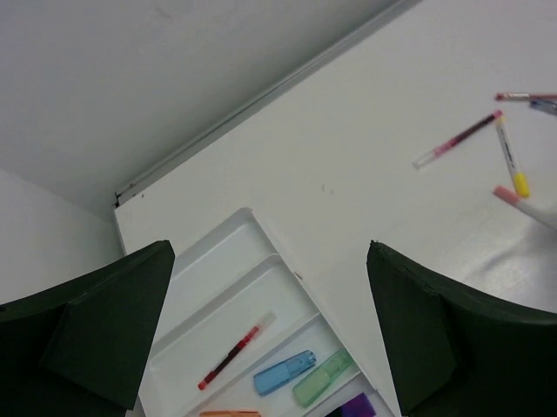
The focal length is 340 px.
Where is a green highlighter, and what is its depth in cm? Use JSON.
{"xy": [324, 378], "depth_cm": 40.7}
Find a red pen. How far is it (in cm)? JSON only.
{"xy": [236, 352], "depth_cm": 46.0}
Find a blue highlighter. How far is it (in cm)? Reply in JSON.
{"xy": [285, 373], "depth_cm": 42.3}
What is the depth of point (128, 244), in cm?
60.9
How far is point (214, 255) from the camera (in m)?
0.541
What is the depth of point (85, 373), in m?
0.086
